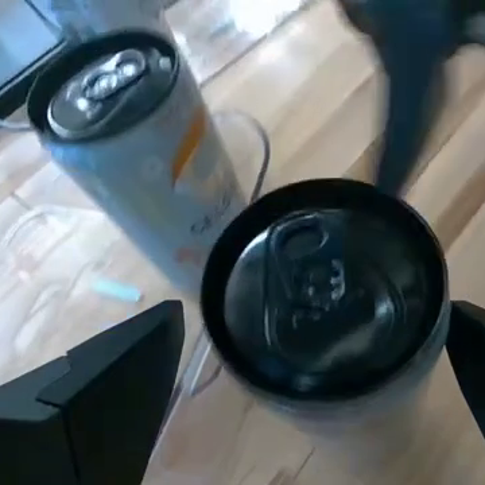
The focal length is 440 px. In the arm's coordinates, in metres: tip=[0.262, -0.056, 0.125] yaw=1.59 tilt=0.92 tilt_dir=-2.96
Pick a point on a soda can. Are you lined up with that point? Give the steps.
Soda can: at (321, 303)
Going straight down, the gripper lands at: (321, 322)
Gap right in the image ≈ 0.002 m
Gap up in the image ≈ -0.003 m
Image right, in the arm's axes = (cos(yaw), sin(yaw)) = (cos(1.59), sin(1.59)) = (-0.019, 1.000)
Image up, in the arm's axes = (-sin(yaw), cos(yaw)) = (-1.000, -0.019)
Move = gap right * image right + gap up * image up = 0.002 * (-0.019, 1.000) + (-0.003) * (-1.000, -0.019) = (0.003, 0.002) m
New position = tip + move = (0.262, -0.056) + (0.003, 0.002) = (0.265, -0.054) m
Distance to move = sqrt(0.003^2 + 0.002^2) = 0.004 m
Lined up (within 0.02 m)? 0.004 < 0.02, so yes
